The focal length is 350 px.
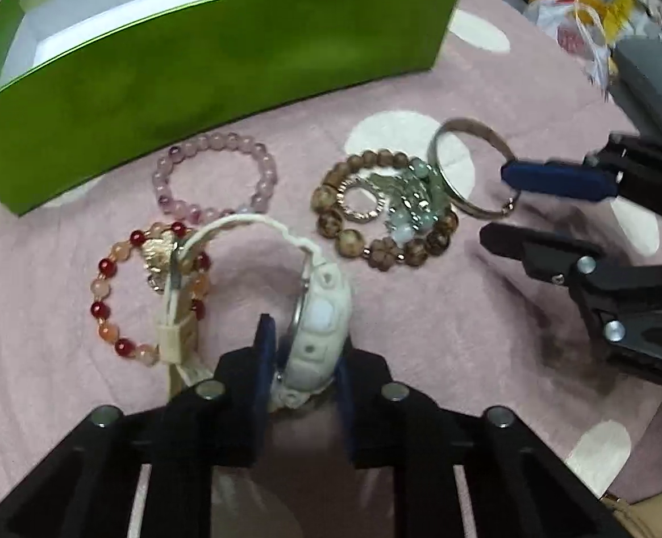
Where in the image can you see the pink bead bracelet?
(213, 186)

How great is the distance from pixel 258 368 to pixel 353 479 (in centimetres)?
6.7

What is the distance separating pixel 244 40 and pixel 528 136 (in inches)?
7.26

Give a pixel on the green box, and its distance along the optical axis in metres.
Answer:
[210, 86], 0.136 metres

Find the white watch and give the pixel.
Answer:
(321, 325)

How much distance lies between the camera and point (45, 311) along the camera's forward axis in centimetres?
11.9

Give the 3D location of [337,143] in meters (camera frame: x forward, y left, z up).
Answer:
(0.169, -0.004, 0.063)

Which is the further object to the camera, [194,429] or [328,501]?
[328,501]

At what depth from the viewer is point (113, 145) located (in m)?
0.134

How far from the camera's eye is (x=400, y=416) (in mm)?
75

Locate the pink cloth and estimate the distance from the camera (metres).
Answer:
[17,274], 0.122 metres

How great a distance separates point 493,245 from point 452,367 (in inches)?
2.15

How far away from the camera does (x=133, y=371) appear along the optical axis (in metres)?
0.119

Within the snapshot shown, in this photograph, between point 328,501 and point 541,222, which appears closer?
point 328,501

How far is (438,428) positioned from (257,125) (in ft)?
0.523

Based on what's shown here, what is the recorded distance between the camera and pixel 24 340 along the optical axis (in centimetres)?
11.3

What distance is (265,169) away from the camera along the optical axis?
0.155 meters

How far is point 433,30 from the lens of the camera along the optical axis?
16.5 cm

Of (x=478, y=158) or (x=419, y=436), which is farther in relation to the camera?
(x=478, y=158)

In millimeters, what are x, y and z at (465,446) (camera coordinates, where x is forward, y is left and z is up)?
(71, -32, -42)

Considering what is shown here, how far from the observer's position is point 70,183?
13.7cm
